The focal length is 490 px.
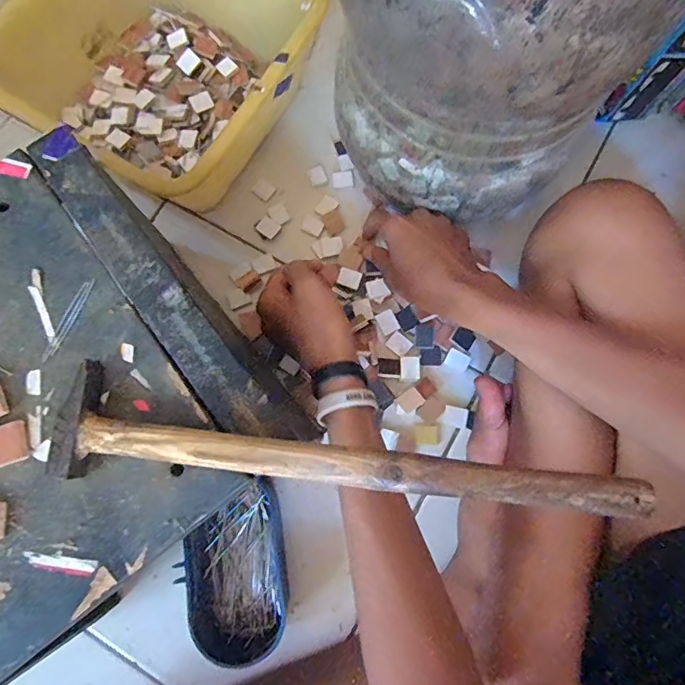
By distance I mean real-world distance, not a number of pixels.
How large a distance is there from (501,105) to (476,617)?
380mm

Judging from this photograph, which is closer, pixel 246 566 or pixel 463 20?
pixel 463 20

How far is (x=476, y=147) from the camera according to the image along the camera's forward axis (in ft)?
1.205

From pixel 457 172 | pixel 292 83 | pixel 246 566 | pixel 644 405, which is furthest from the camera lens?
pixel 292 83

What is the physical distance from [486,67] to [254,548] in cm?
43.4

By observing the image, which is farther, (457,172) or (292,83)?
(292,83)

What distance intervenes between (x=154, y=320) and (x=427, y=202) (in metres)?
0.266

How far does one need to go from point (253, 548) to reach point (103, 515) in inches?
8.18

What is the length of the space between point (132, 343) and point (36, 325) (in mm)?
64

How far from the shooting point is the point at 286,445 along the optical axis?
0.278 metres

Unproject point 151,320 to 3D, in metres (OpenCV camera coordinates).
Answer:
(-0.121, -0.014, 0.309)

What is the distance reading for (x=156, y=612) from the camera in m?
0.481

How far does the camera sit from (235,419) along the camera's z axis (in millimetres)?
295

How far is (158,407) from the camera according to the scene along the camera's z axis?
0.297 meters

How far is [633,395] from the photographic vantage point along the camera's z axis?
0.343m

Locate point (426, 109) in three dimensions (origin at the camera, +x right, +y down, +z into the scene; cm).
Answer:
(6.0, -16.7, 34.3)

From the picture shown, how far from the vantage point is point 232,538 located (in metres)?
0.464

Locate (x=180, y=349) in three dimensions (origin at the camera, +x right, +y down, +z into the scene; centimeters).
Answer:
(-10.1, 0.4, 30.5)

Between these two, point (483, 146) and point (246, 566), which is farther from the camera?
point (246, 566)

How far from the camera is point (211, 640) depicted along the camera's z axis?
1.376ft

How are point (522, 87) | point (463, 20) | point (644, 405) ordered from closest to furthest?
1. point (463, 20)
2. point (522, 87)
3. point (644, 405)

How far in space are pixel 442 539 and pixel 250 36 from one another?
22.76 inches

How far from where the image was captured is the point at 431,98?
324 millimetres
